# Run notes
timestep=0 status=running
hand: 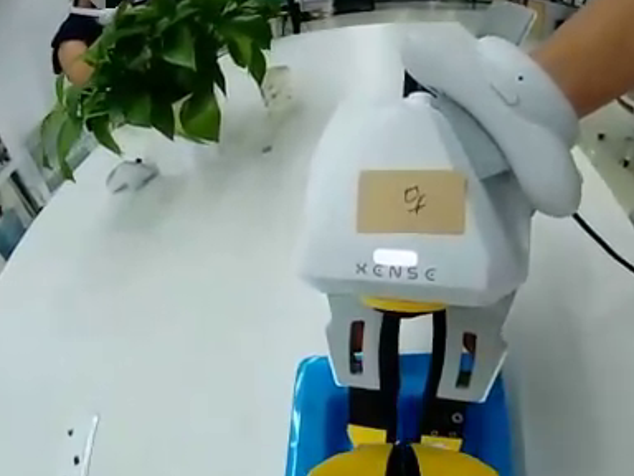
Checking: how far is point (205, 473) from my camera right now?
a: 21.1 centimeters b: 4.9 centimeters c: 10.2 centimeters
a
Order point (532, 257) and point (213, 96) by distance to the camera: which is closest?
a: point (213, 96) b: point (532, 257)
b
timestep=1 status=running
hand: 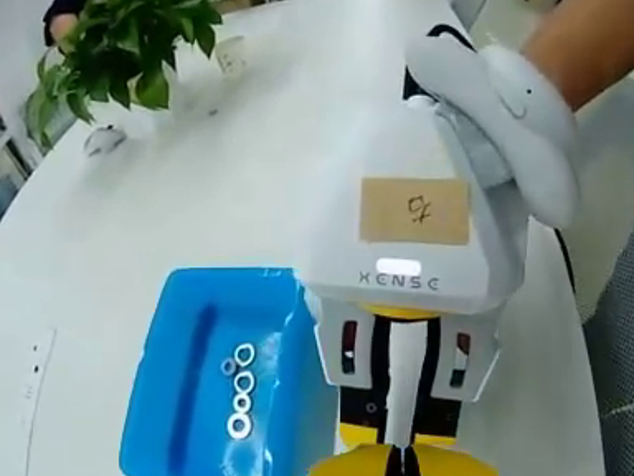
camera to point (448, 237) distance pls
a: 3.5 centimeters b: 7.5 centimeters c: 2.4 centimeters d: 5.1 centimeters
b
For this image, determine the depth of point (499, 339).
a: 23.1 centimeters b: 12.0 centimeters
a
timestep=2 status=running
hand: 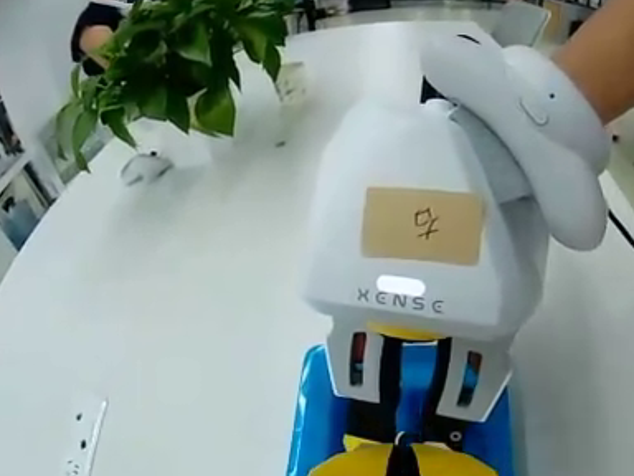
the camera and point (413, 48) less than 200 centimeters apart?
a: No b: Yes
b
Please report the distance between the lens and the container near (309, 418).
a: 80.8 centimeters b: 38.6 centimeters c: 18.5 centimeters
c
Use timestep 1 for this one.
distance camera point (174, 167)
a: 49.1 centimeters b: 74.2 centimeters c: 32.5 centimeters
a
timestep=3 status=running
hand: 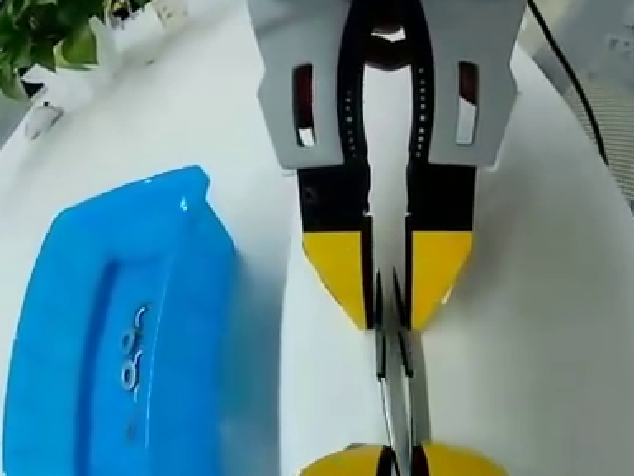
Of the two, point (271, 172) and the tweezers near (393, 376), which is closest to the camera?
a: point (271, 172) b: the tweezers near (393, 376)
b
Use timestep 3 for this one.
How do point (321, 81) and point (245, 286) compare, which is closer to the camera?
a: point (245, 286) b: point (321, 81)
b
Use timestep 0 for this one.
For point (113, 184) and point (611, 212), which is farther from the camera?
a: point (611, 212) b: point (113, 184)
b
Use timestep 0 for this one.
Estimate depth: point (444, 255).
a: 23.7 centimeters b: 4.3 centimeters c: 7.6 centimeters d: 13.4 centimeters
c
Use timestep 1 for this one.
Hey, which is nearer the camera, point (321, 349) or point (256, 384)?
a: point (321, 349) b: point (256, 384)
a
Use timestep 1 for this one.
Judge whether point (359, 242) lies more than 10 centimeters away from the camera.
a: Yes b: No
b
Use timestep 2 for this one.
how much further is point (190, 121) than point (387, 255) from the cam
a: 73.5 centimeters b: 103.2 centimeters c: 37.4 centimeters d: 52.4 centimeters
c
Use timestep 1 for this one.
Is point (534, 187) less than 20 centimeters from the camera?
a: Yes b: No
a
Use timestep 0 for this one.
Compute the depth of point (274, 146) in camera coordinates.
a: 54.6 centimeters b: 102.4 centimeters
a
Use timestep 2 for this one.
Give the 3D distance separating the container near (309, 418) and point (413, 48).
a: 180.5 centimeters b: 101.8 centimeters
b
